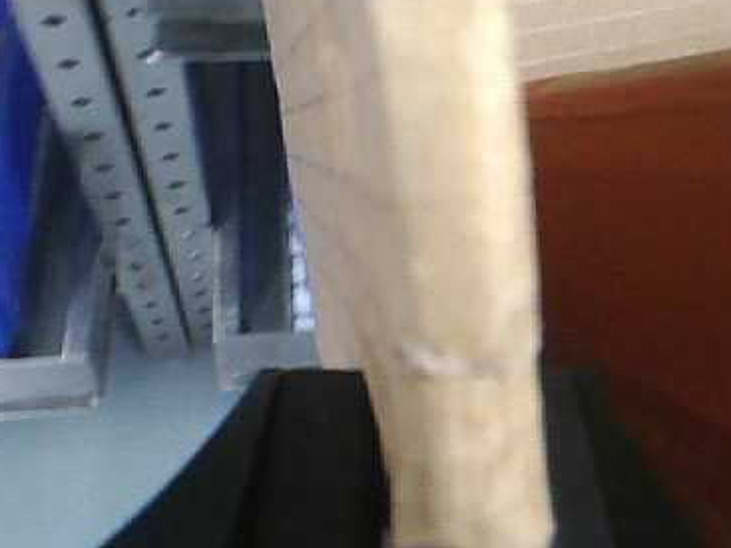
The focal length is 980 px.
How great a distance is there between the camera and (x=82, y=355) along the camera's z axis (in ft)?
3.019

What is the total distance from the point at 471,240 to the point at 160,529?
0.108ft

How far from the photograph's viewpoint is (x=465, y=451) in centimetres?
7.7

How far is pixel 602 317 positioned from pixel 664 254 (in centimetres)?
3.2

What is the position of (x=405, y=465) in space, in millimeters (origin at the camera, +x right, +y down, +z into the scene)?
(3, 15, 81)

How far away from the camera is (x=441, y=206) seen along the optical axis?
0.241 feet

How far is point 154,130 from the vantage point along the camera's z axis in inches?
32.21

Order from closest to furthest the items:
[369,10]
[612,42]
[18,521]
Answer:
[369,10] → [612,42] → [18,521]

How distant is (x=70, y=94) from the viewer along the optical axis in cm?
77.1

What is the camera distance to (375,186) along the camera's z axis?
8.0 centimetres

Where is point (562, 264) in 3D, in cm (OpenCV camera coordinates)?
(3.9, -0.2, 19.6)

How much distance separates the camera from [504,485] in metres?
0.078

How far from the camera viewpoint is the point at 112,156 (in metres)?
0.849

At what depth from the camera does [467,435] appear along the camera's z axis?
0.253 feet

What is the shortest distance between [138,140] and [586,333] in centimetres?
68.9

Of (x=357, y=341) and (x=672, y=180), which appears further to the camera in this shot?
(x=672, y=180)

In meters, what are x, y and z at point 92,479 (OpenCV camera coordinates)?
(-0.292, 0.217, 1.113)

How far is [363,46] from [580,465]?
41mm

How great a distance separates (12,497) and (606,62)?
3.268 feet

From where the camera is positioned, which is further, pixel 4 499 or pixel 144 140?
pixel 4 499

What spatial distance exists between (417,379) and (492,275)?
1.0 centimetres

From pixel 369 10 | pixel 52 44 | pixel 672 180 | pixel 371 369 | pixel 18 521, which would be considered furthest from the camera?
pixel 18 521
